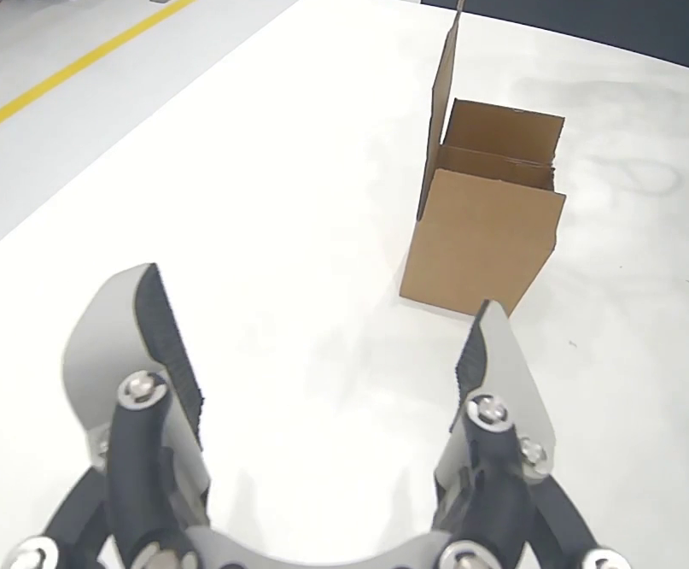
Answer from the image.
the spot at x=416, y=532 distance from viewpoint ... 9in
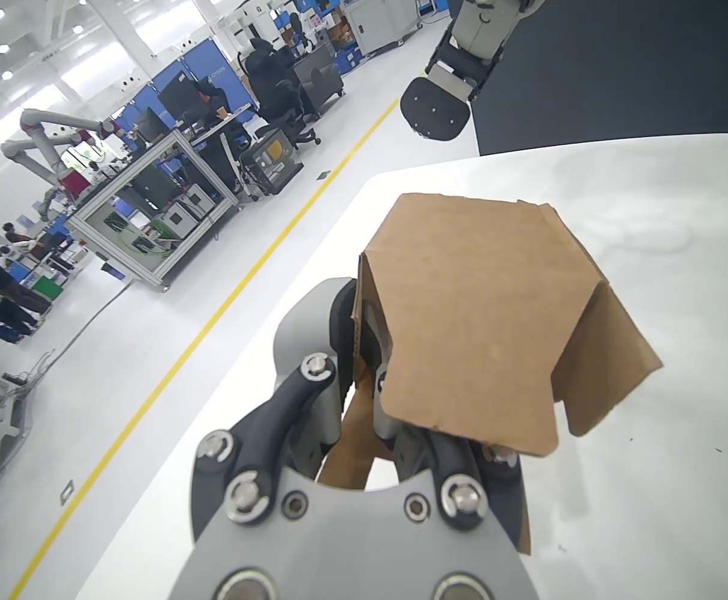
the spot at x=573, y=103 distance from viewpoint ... 32in
